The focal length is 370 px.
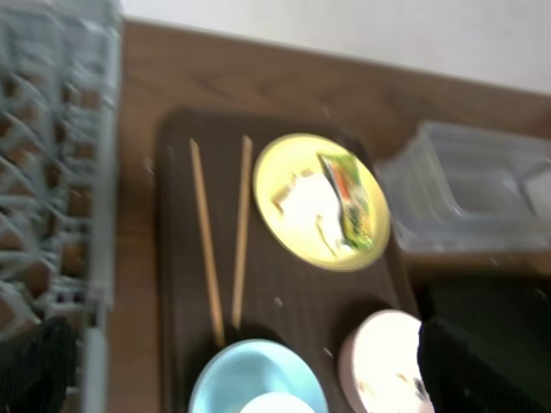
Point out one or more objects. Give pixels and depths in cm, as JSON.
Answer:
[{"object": "green-and-orange wrapper", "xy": [348, 204], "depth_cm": 48.7}, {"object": "yellow plate", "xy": [271, 179], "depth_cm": 47.2}, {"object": "white bowl", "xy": [383, 361], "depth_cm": 41.0}, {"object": "blue bowl", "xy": [241, 367], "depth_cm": 34.2}, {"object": "crumpled napkin", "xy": [305, 207], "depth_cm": 47.5}]

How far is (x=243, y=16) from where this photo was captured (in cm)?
54.9

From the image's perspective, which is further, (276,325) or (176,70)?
(176,70)

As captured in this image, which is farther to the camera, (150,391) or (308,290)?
(308,290)

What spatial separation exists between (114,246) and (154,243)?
40 millimetres

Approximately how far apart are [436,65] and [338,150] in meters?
0.369

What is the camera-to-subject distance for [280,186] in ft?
1.562

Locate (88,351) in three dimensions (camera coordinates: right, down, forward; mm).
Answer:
(-121, 94, 231)

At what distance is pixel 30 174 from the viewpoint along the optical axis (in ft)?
1.133

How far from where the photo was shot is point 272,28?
0.580 meters

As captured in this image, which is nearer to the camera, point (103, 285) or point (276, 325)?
point (103, 285)

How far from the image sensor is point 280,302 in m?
0.405

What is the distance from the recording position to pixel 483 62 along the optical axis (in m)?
0.764

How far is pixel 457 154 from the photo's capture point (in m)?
0.559

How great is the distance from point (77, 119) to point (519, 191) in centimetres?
68.9

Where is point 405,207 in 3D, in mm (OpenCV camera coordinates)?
(176, 1, 525)

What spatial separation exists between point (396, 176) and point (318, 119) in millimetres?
140

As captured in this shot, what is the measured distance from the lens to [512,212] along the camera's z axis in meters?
0.635
